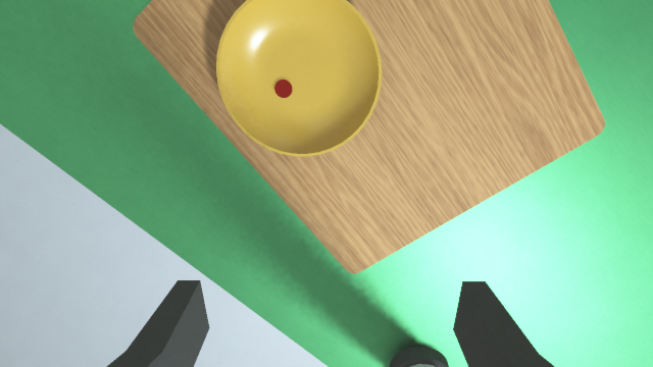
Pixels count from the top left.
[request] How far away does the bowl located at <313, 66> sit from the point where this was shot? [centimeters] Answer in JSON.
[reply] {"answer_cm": 34.7}
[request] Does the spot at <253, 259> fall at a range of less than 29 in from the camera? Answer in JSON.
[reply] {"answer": true}
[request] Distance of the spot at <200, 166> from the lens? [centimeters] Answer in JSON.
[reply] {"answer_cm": 40.6}
